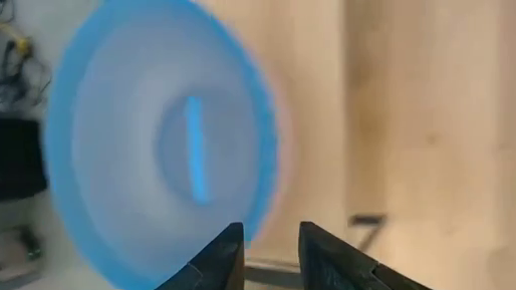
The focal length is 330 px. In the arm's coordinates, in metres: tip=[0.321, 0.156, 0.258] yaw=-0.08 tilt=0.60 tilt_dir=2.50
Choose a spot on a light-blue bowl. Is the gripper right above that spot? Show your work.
Light-blue bowl: pixel (163, 151)
Spot straight below the gripper: (353, 205)
Error right in the picture ≈ -0.145 m
Error up in the picture ≈ 0.040 m
Picture right, in the arm's axes = (cos(yaw), sin(yaw)) = (cos(-0.08), sin(-0.08)) = (0.997, -0.080)
Picture up, in the arm's axes = (-sin(yaw), cos(yaw)) = (0.080, 0.997)
Move = error right * picture right + error up * picture up = -0.145 * (0.997, -0.080) + 0.040 * (0.080, 0.997) = (-0.141, 0.051) m
New position = tip + move = (0.321, 0.156) + (-0.141, 0.051) = (0.180, 0.207) m
Distance to move = sqrt((-0.141)^2 + 0.051^2) = 0.150 m
Lined up (within 0.02 m)? 0.150 >= 0.02, so no
